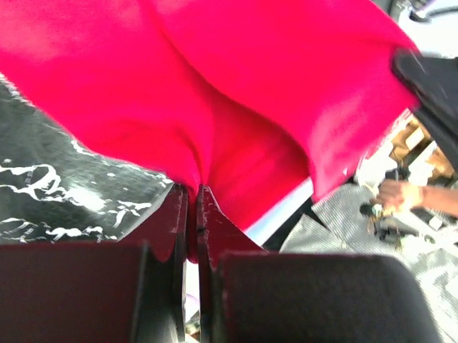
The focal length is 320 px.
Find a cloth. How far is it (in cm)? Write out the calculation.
Pixel: (240, 64)
Edges: (20, 89), (405, 89)
Apparent span = 405 - 20 = 385 px
Physical span ~ 20.6 cm
Depth = focal length * physical span / apparent span = 320 * 20.6 / 385 = 17.1 cm
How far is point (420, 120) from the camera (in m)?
0.182
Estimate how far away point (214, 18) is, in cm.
17.2
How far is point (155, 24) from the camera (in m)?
0.169
